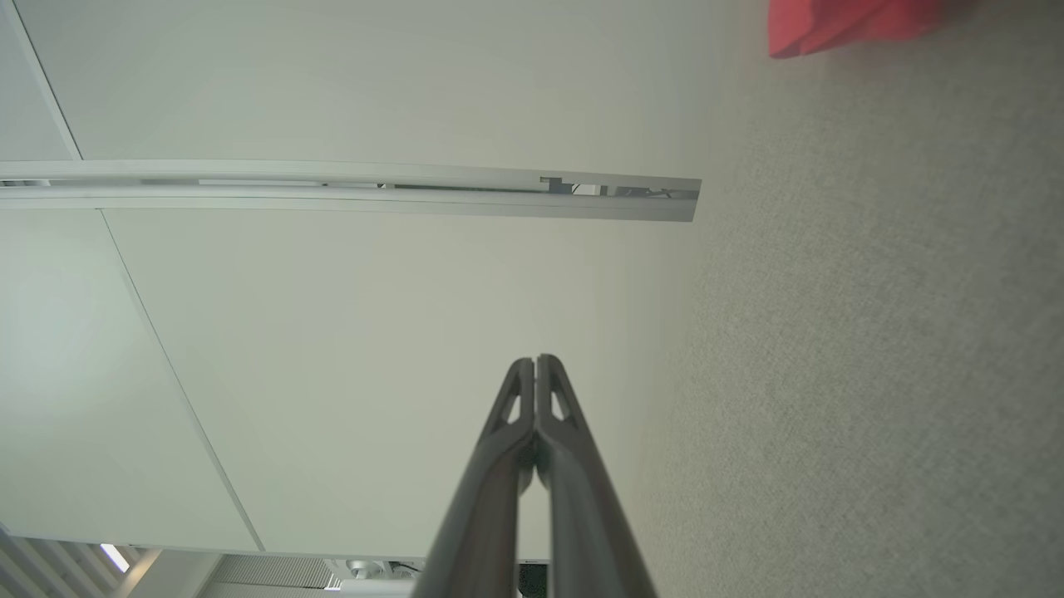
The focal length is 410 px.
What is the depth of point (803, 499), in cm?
19.6
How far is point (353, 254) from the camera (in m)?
0.705
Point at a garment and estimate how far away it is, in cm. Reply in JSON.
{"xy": [840, 25], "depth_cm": 13.8}
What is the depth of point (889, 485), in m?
0.149
